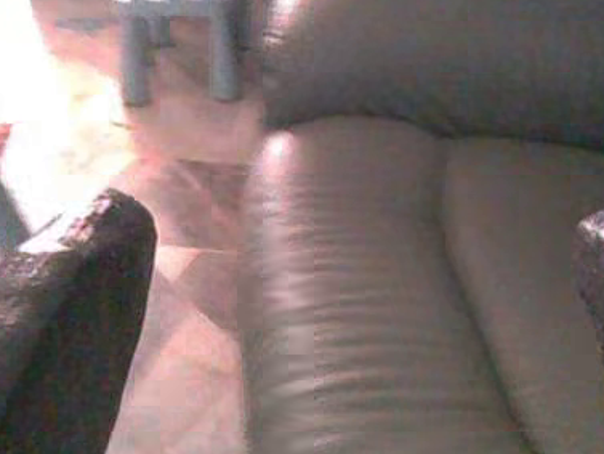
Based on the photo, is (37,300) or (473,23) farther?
(473,23)

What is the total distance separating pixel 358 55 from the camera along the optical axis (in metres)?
0.843

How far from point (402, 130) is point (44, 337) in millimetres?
806

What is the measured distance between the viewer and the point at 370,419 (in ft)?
1.652

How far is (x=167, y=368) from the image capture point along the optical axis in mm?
1083

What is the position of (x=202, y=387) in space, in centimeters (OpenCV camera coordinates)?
(-15.9, 25.5, 105.6)

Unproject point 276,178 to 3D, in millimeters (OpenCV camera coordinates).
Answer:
(-32, -61, 810)

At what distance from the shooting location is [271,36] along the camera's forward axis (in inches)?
34.34

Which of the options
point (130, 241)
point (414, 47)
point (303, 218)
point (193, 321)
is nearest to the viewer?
point (130, 241)

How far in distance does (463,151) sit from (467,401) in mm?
394

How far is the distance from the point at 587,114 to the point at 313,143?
36.9 centimetres

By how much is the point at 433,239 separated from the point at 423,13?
1.066 feet

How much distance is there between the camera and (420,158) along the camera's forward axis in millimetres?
819

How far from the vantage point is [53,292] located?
6.9 centimetres

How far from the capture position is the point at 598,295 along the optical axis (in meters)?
0.092

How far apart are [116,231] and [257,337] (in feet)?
1.805

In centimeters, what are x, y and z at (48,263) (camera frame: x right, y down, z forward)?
(-2.8, 0.4, 7.3)

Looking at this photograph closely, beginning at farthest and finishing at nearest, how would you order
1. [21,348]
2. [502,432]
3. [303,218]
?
[303,218], [502,432], [21,348]

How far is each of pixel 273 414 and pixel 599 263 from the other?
47.9 cm

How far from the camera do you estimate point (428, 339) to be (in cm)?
58.3

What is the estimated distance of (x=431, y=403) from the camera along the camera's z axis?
52.0 cm

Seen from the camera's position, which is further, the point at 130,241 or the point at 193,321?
the point at 193,321
